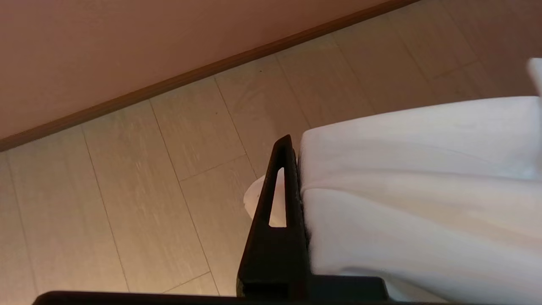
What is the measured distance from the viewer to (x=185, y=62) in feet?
2.387

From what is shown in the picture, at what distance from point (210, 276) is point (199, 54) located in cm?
57.1

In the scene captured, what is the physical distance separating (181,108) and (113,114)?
8.55 inches

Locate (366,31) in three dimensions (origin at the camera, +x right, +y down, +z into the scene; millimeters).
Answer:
(276, -368, 811)

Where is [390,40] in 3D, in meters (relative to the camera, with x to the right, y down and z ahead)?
(0.347, -0.342, 0.812)

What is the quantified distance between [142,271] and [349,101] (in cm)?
69.5

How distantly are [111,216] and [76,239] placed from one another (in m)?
0.103

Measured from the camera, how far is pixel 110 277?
685 mm

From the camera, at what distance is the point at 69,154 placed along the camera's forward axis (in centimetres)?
77.5

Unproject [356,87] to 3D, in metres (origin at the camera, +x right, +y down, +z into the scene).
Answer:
(0.235, -0.194, 0.773)

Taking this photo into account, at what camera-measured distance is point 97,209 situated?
73.0cm

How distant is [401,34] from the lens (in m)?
0.822

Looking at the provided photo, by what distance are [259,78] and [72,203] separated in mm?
608

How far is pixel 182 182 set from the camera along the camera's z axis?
2.413ft

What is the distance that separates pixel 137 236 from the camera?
2.362ft

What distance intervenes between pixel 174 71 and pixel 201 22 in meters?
0.181

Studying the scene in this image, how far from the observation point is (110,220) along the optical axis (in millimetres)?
726

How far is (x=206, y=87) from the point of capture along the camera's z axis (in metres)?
0.776
